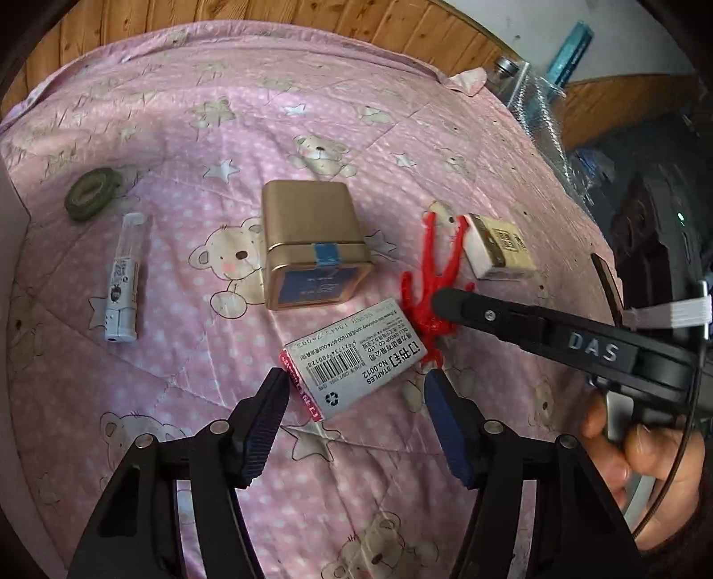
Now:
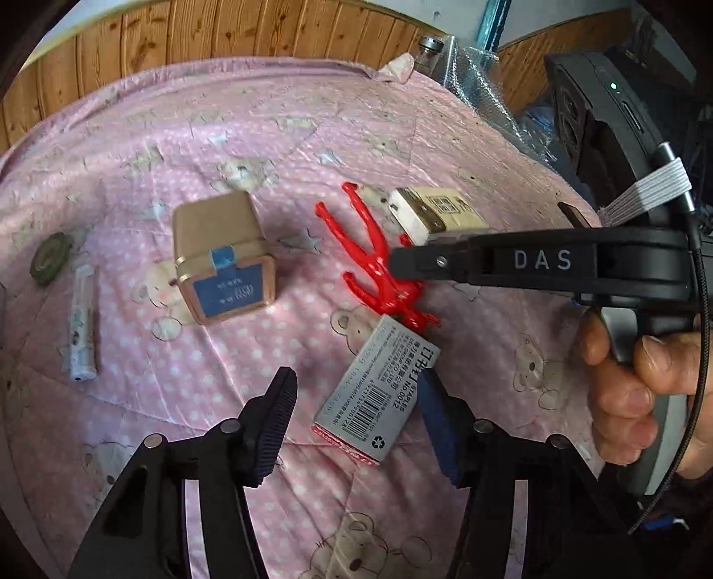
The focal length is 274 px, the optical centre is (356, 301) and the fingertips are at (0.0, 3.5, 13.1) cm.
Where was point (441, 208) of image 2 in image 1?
[504, 243]
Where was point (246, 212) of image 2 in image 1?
[346, 209]
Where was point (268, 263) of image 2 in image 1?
[365, 269]
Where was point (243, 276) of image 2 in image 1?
[336, 275]
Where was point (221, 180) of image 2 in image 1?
[299, 156]
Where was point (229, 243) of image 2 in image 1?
[333, 240]
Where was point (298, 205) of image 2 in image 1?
[377, 204]
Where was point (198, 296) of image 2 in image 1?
[283, 284]
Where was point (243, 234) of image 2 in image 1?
[344, 233]
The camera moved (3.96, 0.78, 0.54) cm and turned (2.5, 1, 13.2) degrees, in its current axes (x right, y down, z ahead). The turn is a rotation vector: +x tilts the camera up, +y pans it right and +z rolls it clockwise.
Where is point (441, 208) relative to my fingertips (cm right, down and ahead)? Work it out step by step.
Same point in image 1: (504, 243)
Lens distortion: too large to triangulate
Estimated depth ≈ 20.5 cm
Right of the camera ≈ 6.9 cm
Down from the camera ≈ -7.6 cm
From the fingertips = (right, down, depth) − fingertips = (6.9, -7.6, 20.5) − (0.0, 3.5, 13.1) = (6.9, -11.1, 7.4) cm
Would closing now pinch that exact spot? no
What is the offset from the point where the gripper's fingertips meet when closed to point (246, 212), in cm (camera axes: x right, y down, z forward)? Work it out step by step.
Same point in image 1: (346, 209)
Lens distortion: too large to triangulate
Estimated depth ≈ 12.4 cm
Right of the camera ≈ -5.5 cm
Down from the camera ≈ -4.5 cm
From the fingertips = (right, down, depth) − fingertips = (-5.5, -4.5, 12.4) − (0.0, 3.5, 13.1) = (-5.5, -8.0, -0.7) cm
Would closing now pinch that exact spot? no
